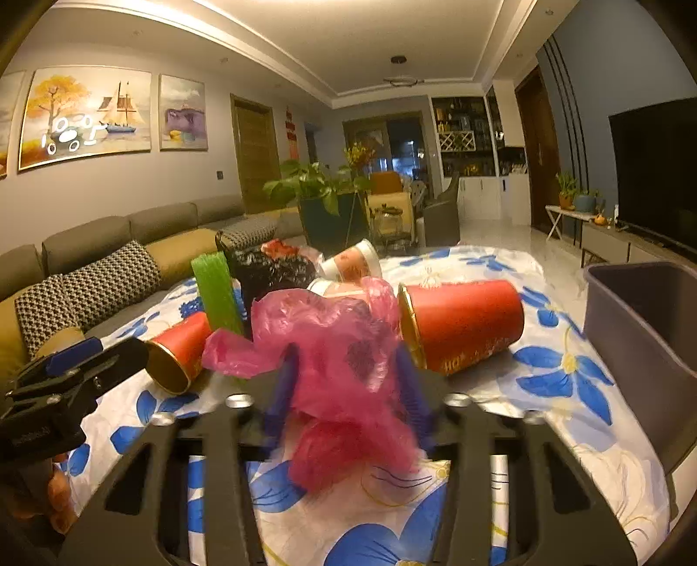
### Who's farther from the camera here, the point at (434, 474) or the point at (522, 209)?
The point at (522, 209).

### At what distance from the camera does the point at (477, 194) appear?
428 cm.

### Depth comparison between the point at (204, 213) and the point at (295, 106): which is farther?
The point at (295, 106).

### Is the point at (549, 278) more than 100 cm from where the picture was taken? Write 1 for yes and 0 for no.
1

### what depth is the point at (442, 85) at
369 cm.

